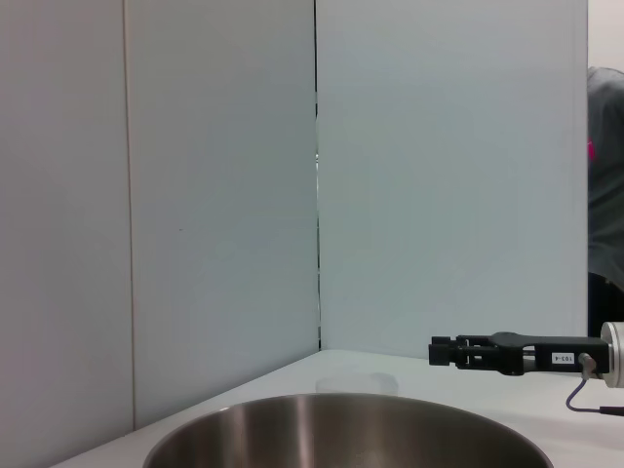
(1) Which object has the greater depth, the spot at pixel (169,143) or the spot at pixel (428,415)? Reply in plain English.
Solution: From the camera's viewpoint, the farther of the spot at pixel (169,143) and the spot at pixel (428,415) is the spot at pixel (169,143).
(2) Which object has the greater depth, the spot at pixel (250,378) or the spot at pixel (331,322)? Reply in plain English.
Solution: From the camera's viewpoint, the farther of the spot at pixel (250,378) and the spot at pixel (331,322) is the spot at pixel (331,322).
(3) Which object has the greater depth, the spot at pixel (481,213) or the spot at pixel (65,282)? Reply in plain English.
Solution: From the camera's viewpoint, the farther of the spot at pixel (481,213) and the spot at pixel (65,282) is the spot at pixel (481,213).
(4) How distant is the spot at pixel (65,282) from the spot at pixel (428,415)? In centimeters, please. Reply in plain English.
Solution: A string stretched from the spot at pixel (428,415) to the spot at pixel (65,282) would measure 36cm.
